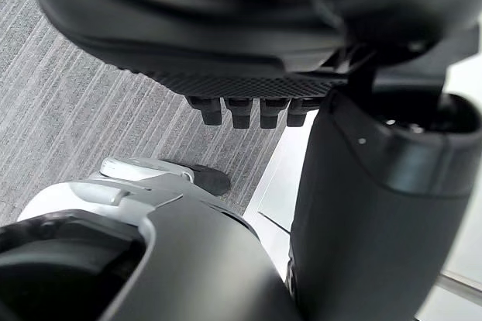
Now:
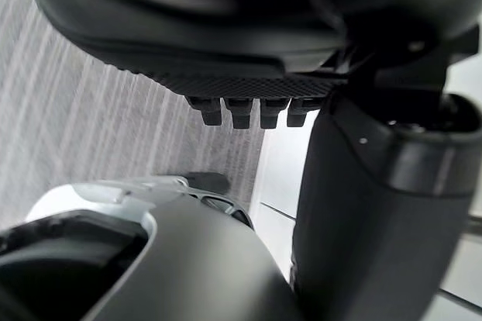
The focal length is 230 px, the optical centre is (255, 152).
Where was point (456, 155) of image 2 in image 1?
on the gripper
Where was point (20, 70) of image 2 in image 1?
hidden
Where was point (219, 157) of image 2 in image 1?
[227, 157]
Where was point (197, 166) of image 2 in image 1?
[205, 160]
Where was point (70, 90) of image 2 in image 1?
hidden
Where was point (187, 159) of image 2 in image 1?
[196, 151]
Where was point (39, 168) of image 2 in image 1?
[46, 121]
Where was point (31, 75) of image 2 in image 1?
hidden
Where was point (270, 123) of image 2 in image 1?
on the gripper
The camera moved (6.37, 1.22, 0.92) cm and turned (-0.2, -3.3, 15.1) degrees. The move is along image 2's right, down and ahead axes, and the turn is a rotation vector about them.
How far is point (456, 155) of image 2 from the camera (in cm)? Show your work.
Same point in image 1: it moves with the camera, so can't triangulate
Depth by eye ≈ 3.8 cm
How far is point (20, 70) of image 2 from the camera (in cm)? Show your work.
Same point in image 1: hidden, so can't triangulate
Depth by eye ≈ 54.2 cm
